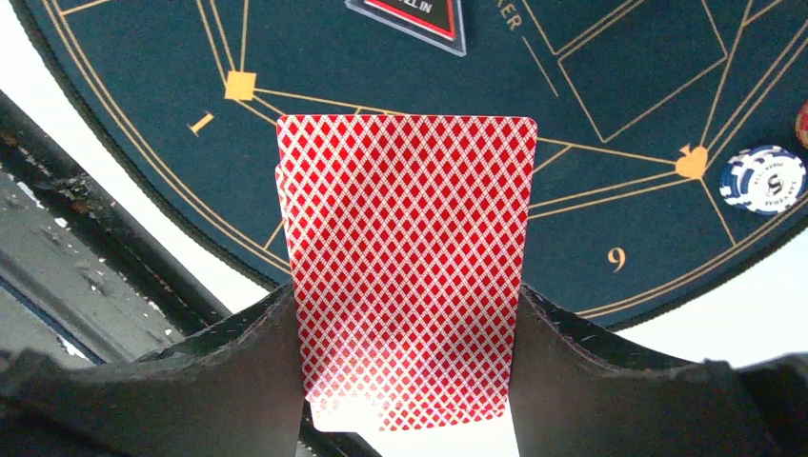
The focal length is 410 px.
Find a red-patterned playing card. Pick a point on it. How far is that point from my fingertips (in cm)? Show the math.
Where the fingertips would meet: pixel (405, 278), depth ~ 14.9 cm
Red-patterned playing card: pixel (405, 186), depth ~ 10.3 cm
Ahead = object depth - fingertip depth = 10.3 - 14.9 = -4.6 cm
Right of the fingertips ~ 0.0 cm
Down from the fingertips ~ -2.9 cm
Total distance = sqrt(ahead**2 + right**2 + down**2) = sqrt((-4.6)**2 + 0.0**2 + (-2.9)**2) = 5.4 cm
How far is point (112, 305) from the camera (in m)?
0.274
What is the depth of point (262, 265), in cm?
26.9
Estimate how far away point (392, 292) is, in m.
0.113
